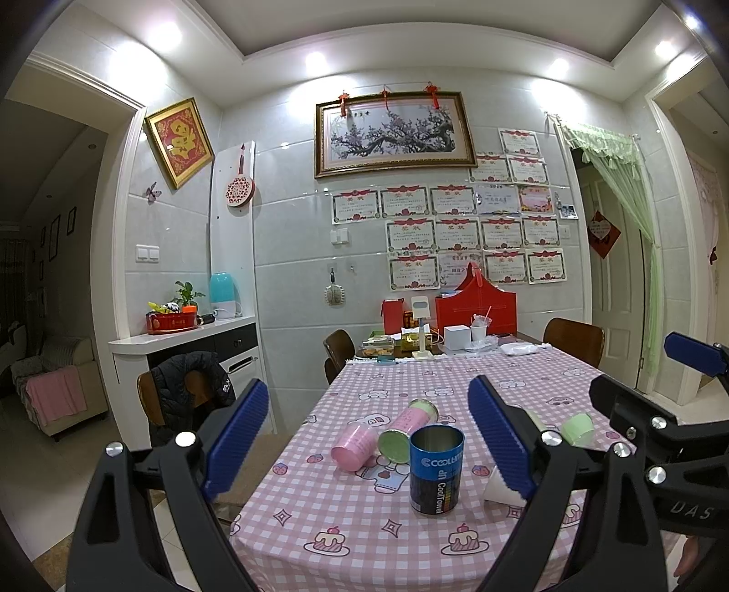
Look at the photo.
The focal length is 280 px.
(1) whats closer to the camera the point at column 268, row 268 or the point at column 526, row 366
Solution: point at column 526, row 366
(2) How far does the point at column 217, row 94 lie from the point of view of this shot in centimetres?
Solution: 143.0
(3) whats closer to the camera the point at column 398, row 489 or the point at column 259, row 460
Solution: point at column 398, row 489
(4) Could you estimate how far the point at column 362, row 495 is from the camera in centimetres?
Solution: 33.7
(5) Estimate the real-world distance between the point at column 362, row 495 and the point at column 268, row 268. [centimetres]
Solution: 152.7
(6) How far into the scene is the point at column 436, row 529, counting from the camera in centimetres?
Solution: 25.3
